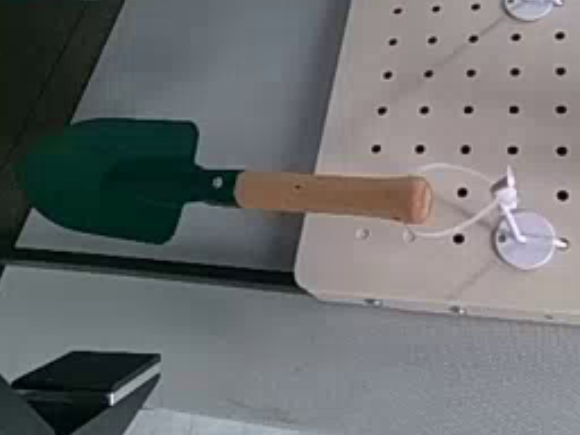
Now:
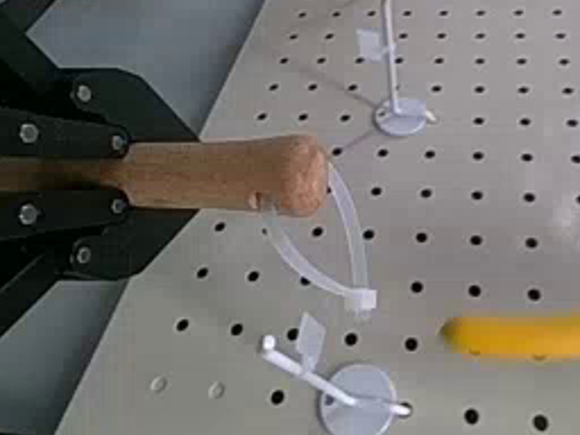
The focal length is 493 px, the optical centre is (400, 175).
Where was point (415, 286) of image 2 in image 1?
[560, 150]
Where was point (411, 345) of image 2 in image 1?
[562, 196]
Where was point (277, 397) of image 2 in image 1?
[458, 239]
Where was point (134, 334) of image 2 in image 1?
hidden
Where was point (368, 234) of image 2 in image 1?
[513, 109]
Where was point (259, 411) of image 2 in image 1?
[445, 249]
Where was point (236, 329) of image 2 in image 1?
hidden
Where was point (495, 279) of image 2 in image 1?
out of view
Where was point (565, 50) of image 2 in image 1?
out of view
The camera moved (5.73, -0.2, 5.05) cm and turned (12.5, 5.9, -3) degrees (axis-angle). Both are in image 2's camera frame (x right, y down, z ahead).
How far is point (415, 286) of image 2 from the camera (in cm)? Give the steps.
In image 1: (560, 150)
Lens distortion: small
Corrected for the turn = (560, 150) rotated by (-12.5, -5.9, 3) degrees = (505, 265)
Disparity in x = 505 − 415 = 90 px
Pixels from centre = 505 − 400 = 105 px
Depth = (focal length × move right − pixels from centre × move ahead) / disparity = (493 × 5.73 − 105 × 5.05) / 90 = (2824.89 − 530.25) / 90 = 2294.64 / 90 = 25.5 cm
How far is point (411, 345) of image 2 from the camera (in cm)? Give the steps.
In image 1: (562, 196)
Lens distortion: small
Corrected for the turn = (562, 196) rotated by (-12.5, -5.9, 3) degrees = (508, 312)
Disparity in x = 508 − 411 = 97 px
Pixels from centre = 508 − 400 = 108 px
Depth = (focal length × move right − pixels from centre × move ahead) / disparity = (493 × 5.73 − 108 × 5.05) / 97 = (2824.89 − 545.4) / 97 = 2279.49 / 97 = 23.5 cm
